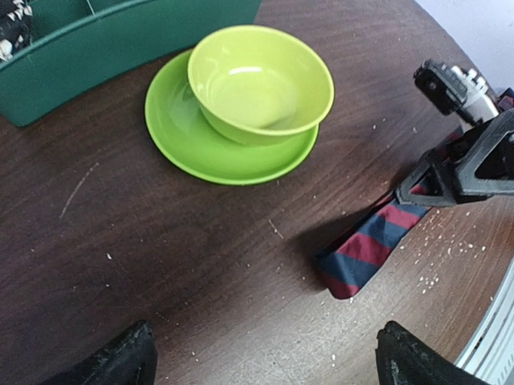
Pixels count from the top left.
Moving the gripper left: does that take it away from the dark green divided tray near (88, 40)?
no
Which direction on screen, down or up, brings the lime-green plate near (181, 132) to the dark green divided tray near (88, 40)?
up
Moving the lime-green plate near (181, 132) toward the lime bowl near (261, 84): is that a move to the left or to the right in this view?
right
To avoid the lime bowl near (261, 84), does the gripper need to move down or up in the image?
down
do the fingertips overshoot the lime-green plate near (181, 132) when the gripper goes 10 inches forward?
yes
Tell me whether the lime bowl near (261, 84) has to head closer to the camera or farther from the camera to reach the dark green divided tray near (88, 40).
closer
